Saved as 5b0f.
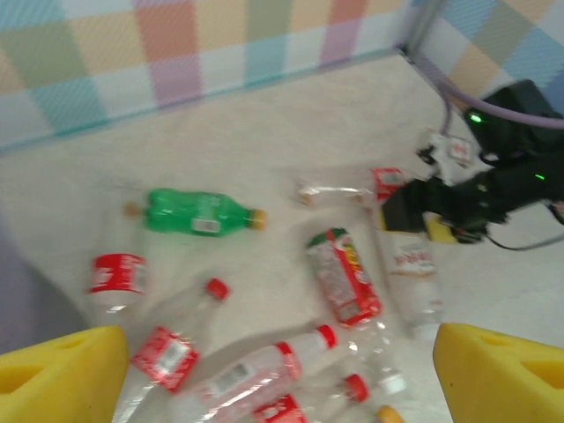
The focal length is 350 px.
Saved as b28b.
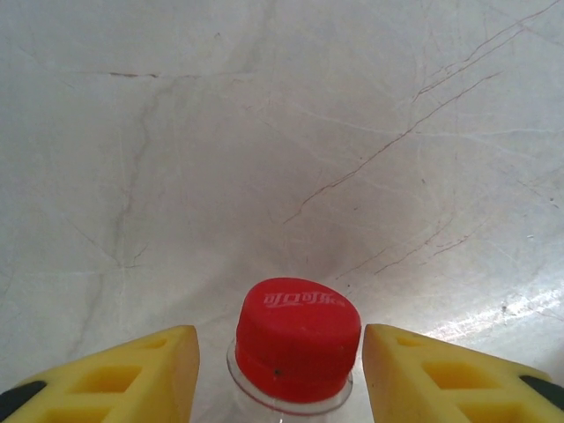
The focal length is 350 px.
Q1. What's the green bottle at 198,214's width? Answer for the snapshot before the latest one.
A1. About 6.0 cm, judging by the image.

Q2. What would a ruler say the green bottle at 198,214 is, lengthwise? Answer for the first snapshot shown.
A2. Somewhere around 15.9 cm.

